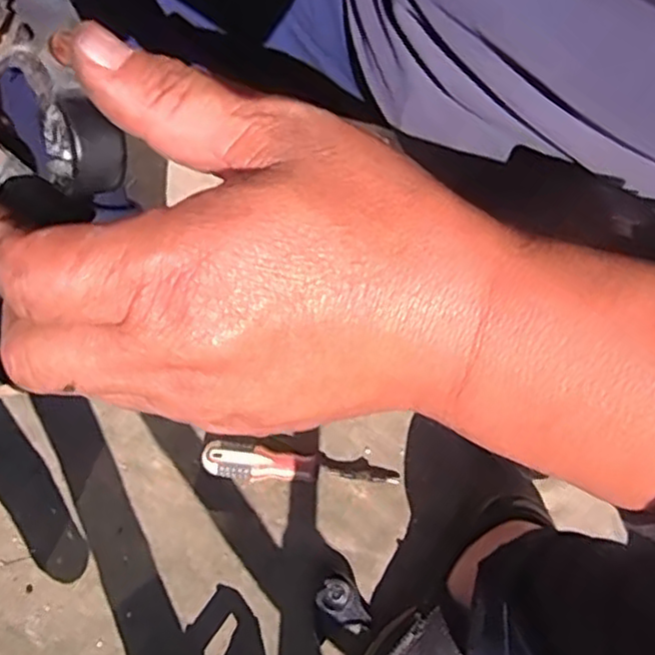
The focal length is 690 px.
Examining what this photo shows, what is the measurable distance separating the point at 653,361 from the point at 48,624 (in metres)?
0.62

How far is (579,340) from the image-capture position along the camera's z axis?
0.17 metres

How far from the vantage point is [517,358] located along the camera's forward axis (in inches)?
6.84

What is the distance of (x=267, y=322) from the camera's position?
0.550 feet

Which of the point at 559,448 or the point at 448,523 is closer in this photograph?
the point at 559,448

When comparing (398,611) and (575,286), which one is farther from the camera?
(398,611)

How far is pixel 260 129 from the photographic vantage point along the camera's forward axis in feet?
0.59

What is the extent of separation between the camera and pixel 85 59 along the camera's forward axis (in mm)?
184

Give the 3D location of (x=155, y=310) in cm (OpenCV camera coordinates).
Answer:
(-4.2, -0.4, 16.7)

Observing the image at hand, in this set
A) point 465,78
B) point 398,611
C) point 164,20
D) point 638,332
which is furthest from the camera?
point 398,611

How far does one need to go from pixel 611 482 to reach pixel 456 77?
7.26 inches

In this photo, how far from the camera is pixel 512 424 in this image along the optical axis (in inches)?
7.22

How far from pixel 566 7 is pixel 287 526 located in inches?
21.07

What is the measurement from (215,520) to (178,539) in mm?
39

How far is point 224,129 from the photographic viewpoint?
18.4cm

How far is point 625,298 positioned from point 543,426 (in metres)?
0.04

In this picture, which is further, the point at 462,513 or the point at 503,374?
the point at 462,513

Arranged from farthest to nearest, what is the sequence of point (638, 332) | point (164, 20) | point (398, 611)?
1. point (398, 611)
2. point (164, 20)
3. point (638, 332)

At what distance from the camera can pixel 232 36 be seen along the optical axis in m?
0.39

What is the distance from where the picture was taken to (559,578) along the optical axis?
1.407 ft

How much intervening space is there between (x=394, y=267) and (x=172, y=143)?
0.227 feet

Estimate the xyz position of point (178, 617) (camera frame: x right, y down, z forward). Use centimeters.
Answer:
(-13.7, 26.7, 61.6)

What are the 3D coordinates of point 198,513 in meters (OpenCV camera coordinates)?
(-0.126, 0.182, 0.662)
